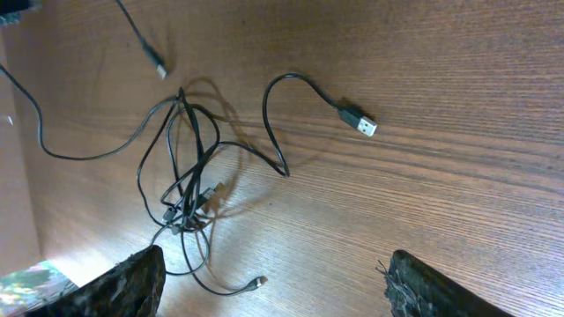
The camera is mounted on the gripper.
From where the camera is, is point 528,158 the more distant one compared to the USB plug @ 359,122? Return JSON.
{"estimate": false}
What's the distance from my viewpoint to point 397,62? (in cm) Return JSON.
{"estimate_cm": 21.0}
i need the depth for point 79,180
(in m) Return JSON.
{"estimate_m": 0.572}
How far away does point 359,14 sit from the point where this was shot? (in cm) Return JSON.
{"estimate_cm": 22.1}
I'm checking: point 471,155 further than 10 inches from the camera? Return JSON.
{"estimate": false}
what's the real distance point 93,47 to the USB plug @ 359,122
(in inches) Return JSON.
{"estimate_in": 18.1}
